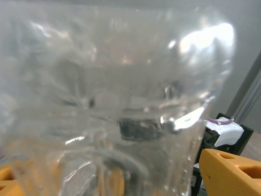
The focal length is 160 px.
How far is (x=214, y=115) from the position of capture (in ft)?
2.48

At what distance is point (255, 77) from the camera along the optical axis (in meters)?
0.64

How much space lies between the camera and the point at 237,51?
25.09 inches

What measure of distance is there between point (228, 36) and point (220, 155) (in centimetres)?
69.0

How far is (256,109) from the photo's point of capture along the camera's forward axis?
68.5cm

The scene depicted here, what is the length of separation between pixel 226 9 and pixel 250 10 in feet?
0.30

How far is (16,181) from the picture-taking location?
0.200ft

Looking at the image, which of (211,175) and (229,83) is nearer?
(211,175)

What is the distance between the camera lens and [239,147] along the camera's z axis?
40.9cm

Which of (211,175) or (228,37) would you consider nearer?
(211,175)

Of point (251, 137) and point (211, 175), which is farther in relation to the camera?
point (251, 137)

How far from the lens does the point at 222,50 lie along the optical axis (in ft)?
2.08

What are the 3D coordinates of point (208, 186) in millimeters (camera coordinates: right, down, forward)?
(42, 47, 84)

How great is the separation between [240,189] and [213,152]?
0.02 meters

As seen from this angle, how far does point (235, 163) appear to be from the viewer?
72 millimetres

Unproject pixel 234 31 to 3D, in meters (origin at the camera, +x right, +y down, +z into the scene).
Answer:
(0.409, -0.258, 0.613)

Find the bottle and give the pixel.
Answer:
(114, 89)

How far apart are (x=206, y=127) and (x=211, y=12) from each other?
49.4 centimetres
